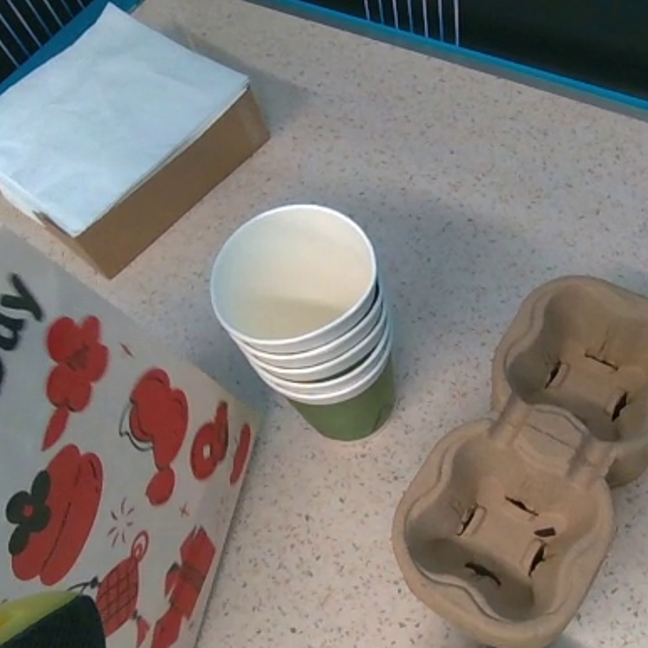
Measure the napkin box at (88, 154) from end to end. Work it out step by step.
True span ≈ 21.4 cm
Edges: (23, 212), (200, 55)
Span in pixels = √((200 - 23)² + (212 - 55)²) = 237 px
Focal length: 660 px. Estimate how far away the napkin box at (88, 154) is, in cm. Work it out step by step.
Depth = focal length · true span / span in pixels = 660 · 21.4 / 237 = 59.6 cm
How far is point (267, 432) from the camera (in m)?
0.491
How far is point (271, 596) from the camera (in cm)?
43.7
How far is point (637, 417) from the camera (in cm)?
37.0
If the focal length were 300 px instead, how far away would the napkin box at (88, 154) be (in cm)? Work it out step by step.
Depth = focal length · true span / span in pixels = 300 · 21.4 / 237 = 27.1 cm
